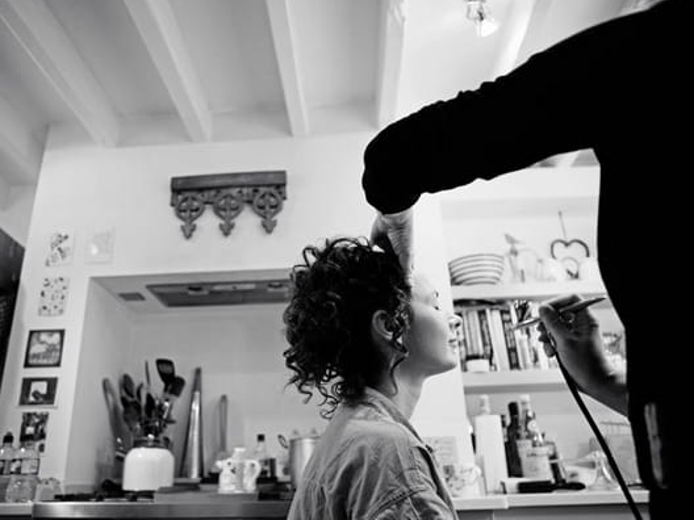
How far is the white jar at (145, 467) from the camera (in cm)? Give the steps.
Edge pixels: (149, 436), (149, 491)
True span ≈ 24.8 cm
Span in pixels = 491 - 436 = 55 px
Focal length ≈ 540 px
Depth = focal length * true span / span in pixels = 540 * 24.8 / 55 = 243.5 cm
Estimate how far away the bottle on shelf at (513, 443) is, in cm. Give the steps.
Edge pixels: (510, 401), (514, 477)
True span ≈ 34.7 cm
Span in pixels = sqrt((514 - 510)^2 + (477 - 401)^2) = 76 px
Depth = focal length * true span / span in pixels = 540 * 34.7 / 76 = 246.6 cm
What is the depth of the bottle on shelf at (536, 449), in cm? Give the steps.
Edge pixels: (532, 410), (537, 480)
True span ≈ 30.6 cm
Span in pixels = sqrt((537 - 532)^2 + (480 - 410)^2) = 70 px
Depth = focal length * true span / span in pixels = 540 * 30.6 / 70 = 236.1 cm
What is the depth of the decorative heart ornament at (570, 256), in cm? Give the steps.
Edge pixels: (549, 256), (591, 256)
True span ≈ 23.2 cm
Span in pixels = 591 - 549 = 42 px
Depth = focal length * true span / span in pixels = 540 * 23.2 / 42 = 298.3 cm
